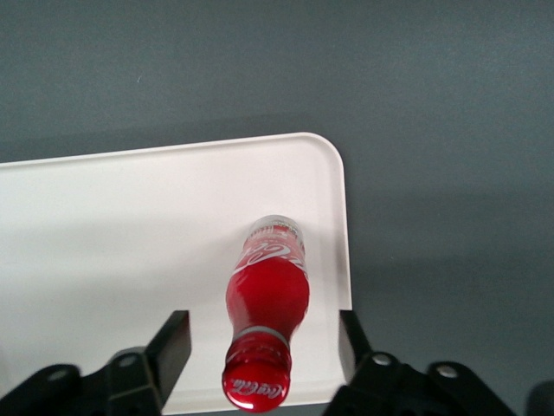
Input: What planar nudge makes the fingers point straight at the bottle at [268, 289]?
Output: right 0.4 centimeters, up 1.1 centimeters
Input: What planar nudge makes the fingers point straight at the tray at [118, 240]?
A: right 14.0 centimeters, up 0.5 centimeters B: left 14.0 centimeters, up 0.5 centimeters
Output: B: left 14.0 centimeters, up 0.5 centimeters
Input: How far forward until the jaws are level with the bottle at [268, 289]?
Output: 1.4 centimeters
